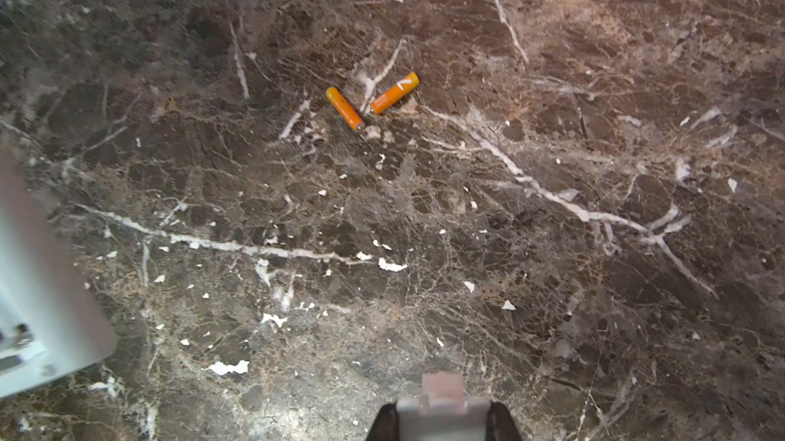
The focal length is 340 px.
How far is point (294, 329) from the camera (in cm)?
24.3
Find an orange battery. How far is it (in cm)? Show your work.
Position in the image: (404, 87)
Edges: (372, 110), (417, 76)
Span in pixels = √((417 − 372)² + (110 − 76)²) = 56 px
Physical span ≈ 4.4 cm
Distance from the camera = focal length × physical span ÷ span in pixels = 340 × 4.4 ÷ 56 = 26.7 cm
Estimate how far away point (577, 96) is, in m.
0.252
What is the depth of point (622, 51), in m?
0.255
